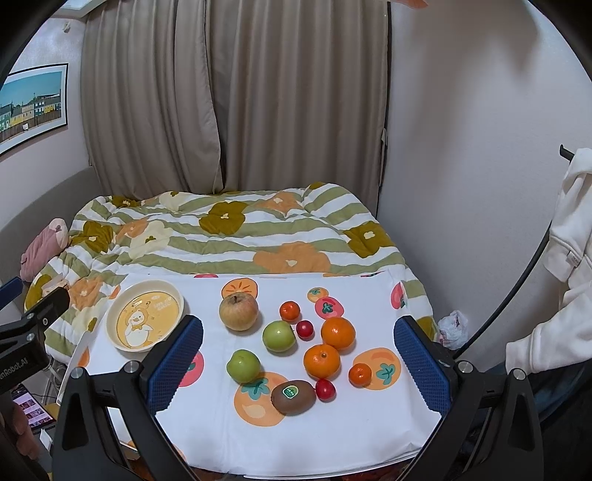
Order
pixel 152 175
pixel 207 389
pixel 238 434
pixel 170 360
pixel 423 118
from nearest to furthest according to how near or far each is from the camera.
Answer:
pixel 170 360, pixel 238 434, pixel 207 389, pixel 423 118, pixel 152 175

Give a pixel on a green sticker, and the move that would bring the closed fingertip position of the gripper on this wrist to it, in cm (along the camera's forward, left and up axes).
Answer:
(291, 393), offset (14.0, 0.7, -15.7)

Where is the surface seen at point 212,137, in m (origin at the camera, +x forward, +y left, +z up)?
(1.066, 0.460, 0.629)

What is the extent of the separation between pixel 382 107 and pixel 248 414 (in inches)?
61.08

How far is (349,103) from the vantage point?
1.15 m

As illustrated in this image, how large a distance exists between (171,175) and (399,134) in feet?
4.72

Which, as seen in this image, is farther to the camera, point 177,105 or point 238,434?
point 177,105

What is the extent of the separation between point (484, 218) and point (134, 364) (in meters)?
0.90

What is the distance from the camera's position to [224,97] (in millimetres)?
1069

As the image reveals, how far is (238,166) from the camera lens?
1317 mm

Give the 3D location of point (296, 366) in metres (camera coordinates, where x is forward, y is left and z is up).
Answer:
(0.345, 0.000, -0.189)

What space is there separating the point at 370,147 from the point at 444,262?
0.88m

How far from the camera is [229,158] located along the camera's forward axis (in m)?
1.24

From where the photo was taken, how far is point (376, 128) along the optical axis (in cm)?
120.4

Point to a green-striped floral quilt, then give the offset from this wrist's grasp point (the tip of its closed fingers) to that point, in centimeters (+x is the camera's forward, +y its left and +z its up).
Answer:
(229,237), offset (85.4, 29.9, 10.5)

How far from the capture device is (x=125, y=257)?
0.84m

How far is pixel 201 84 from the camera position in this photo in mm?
892

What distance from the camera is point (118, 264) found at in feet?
2.67

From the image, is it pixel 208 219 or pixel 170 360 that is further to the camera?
pixel 208 219
